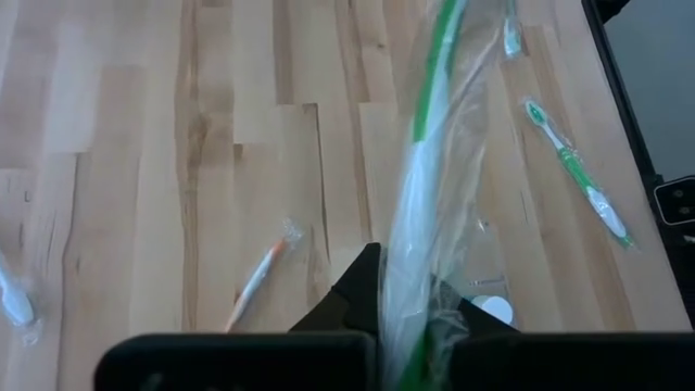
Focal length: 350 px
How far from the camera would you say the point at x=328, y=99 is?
0.380 meters
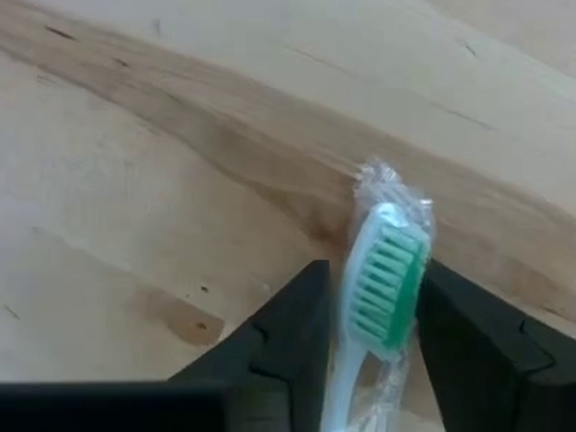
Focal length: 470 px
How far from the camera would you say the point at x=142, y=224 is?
0.115 meters
